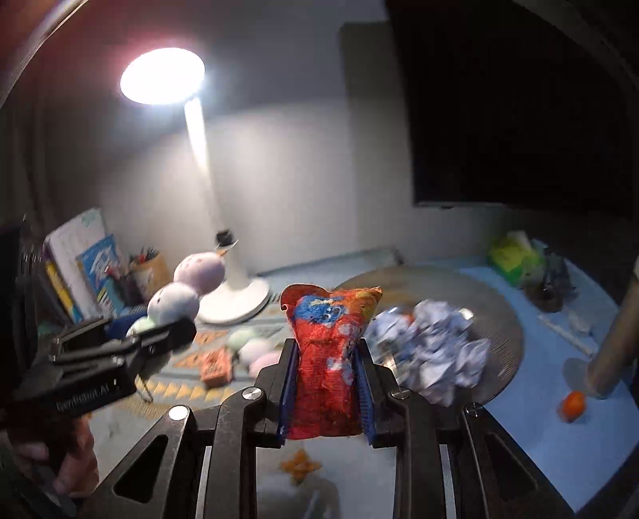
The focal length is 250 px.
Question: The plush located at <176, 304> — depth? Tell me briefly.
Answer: Estimated at 145 mm.

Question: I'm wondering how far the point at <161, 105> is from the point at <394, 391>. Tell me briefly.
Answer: Around 651 mm, point to point.

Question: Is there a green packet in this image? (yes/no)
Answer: yes

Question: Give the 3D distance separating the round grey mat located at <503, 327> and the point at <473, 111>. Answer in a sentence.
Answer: I'd say 346 mm.

